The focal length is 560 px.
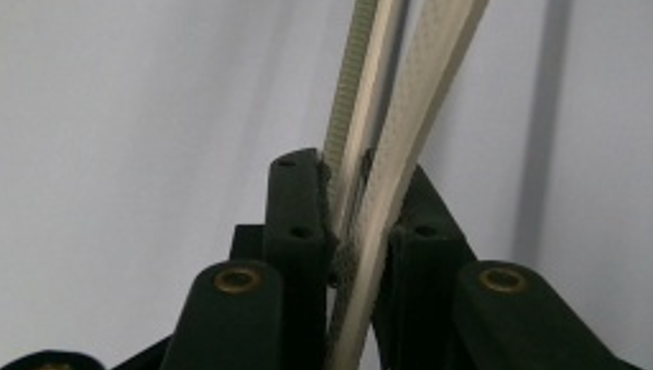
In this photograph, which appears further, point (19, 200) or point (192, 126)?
point (19, 200)

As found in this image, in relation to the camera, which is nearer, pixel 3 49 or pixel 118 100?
pixel 118 100

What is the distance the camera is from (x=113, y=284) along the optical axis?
19.7 cm

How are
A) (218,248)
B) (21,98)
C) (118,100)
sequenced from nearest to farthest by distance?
(218,248) → (118,100) → (21,98)

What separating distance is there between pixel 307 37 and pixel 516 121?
0.263ft

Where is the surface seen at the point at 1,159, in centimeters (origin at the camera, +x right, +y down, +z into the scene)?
(-14.9, -1.2, 24.7)

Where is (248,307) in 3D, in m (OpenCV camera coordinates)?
(-0.010, 0.016, 0.069)

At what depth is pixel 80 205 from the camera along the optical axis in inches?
8.52

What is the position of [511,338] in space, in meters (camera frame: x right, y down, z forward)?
(0.021, 0.018, 0.064)

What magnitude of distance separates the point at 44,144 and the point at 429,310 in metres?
0.21

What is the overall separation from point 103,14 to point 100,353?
152 millimetres

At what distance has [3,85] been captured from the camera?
264 millimetres

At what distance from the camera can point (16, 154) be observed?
0.800ft

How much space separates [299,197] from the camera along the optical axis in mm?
97

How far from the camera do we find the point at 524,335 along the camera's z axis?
0.07 m

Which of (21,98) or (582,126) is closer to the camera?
(582,126)

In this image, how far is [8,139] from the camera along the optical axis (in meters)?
0.25

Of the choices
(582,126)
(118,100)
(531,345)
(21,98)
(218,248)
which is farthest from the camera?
(21,98)

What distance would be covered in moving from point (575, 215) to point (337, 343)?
85 mm

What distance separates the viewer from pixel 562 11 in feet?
0.54

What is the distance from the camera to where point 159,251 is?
193 millimetres

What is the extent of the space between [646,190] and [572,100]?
0.03 metres

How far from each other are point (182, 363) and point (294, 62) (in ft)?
0.49
